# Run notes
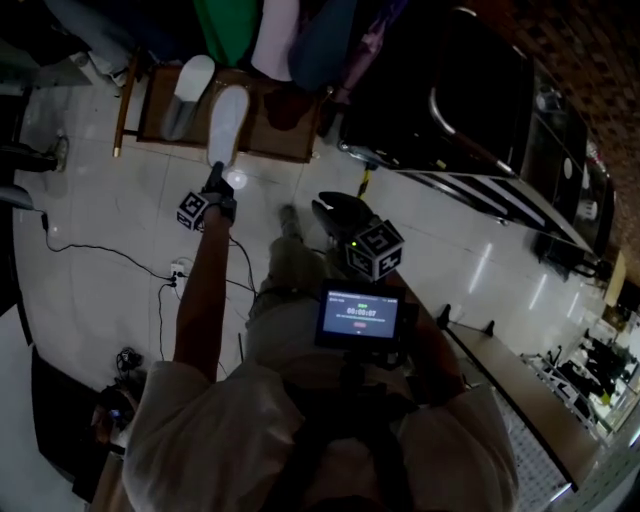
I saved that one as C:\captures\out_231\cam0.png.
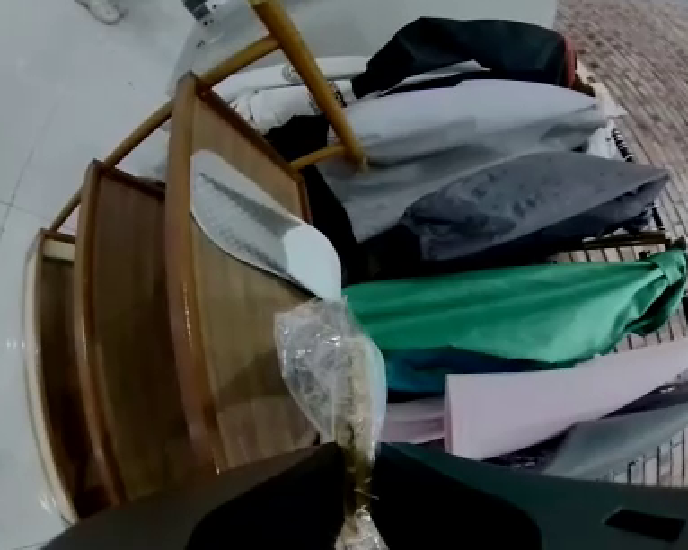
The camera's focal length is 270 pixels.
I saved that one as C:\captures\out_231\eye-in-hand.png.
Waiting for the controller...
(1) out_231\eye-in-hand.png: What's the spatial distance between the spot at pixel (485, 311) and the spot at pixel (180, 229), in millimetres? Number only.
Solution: 377
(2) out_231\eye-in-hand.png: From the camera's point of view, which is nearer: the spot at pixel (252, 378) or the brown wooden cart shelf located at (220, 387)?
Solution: brown wooden cart shelf located at (220, 387)
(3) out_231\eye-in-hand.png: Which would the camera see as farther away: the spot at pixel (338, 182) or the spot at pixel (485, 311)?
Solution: spot at pixel (338, 182)
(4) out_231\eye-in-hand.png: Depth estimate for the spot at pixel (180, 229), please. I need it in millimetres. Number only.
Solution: 202
